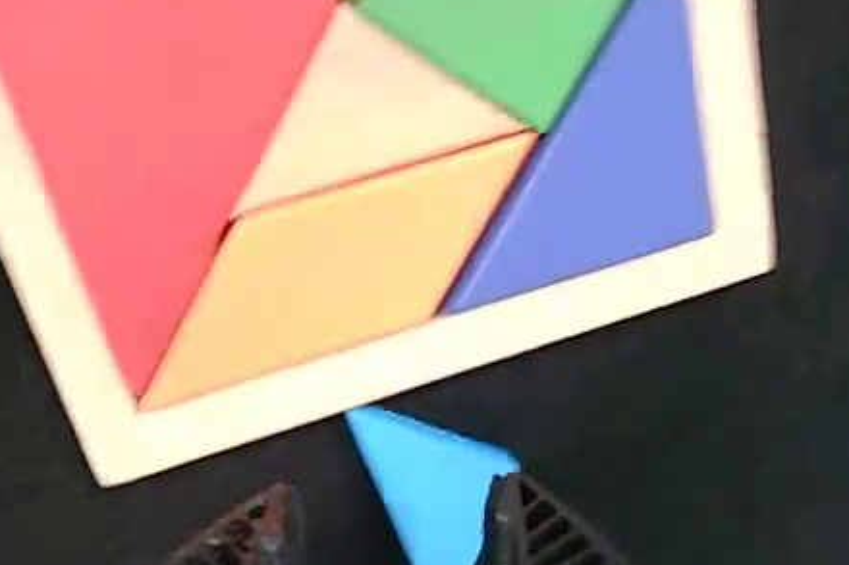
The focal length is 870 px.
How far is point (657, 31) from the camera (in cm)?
14.1
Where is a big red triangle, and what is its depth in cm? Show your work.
Position in the image: (134, 122)
Opposite edges: (41, 174), (310, 62)
Size in pixels = √((310 - 41)² + (174 - 62)²) = 291 px
Physical size ≈ 4.4 cm
Distance from the camera = focal length · physical size / size in pixels = 870 · 4.4 / 291 = 13.2 cm
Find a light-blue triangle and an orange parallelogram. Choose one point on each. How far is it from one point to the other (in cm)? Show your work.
Light-blue triangle: at (431, 488), depth ≈ 16.1 cm
Orange parallelogram: at (334, 269), depth ≈ 14.2 cm
Gap across the image ≈ 4.1 cm
Depth gap = 16.1 - 14.2 = 1.9 cm
Distance = √(gap across the image² + depth gap²) = √(4.1² + 1.9²) = 4.5 cm
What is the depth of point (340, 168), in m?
0.138
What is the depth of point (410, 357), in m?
0.150
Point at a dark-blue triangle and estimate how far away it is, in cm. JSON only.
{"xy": [595, 178], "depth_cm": 14.6}
